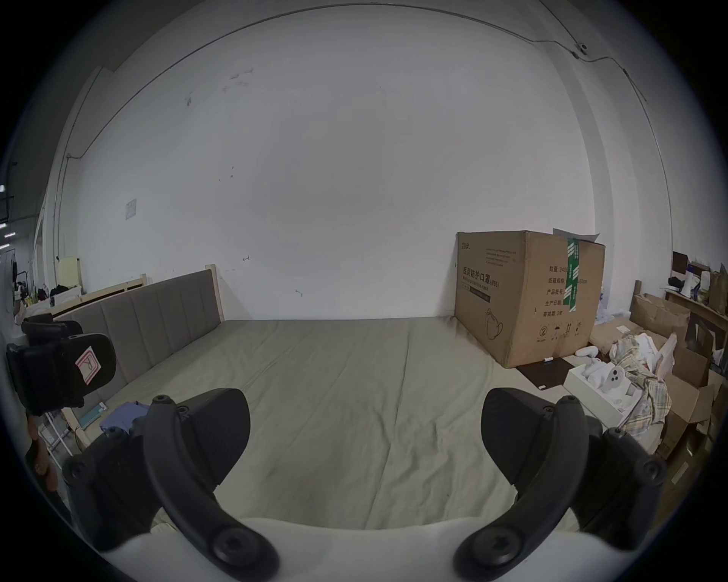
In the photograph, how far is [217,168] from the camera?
40.63 inches

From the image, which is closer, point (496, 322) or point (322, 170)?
point (496, 322)

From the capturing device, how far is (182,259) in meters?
1.16

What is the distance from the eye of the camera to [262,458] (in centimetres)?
34.9

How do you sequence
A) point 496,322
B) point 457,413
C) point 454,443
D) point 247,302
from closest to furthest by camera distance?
point 454,443 < point 457,413 < point 496,322 < point 247,302

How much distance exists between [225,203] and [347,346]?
112.9 cm

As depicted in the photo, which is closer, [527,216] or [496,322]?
[496,322]

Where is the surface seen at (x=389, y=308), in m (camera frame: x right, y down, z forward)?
(0.147, 0.099, 1.231)

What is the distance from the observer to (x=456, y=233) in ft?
3.69

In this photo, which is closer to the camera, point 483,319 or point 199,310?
point 483,319

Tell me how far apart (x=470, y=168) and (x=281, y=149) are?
3.646 ft

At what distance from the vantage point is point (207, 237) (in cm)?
113.3

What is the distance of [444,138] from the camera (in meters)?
0.99

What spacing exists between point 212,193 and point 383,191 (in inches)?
42.43

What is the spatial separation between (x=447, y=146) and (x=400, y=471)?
1436mm

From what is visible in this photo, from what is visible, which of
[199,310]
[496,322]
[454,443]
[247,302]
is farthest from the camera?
[247,302]

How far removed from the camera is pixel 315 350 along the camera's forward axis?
0.87 m

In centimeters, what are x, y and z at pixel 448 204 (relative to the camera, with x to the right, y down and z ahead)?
(47.5, -49.1, 108.7)

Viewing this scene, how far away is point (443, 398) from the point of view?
54.9 cm

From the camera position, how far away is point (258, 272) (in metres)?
1.19

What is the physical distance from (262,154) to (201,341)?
1.12m

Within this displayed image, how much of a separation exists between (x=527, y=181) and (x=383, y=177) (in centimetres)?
96.0

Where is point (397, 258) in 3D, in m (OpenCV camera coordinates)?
(0.183, -0.181, 1.168)
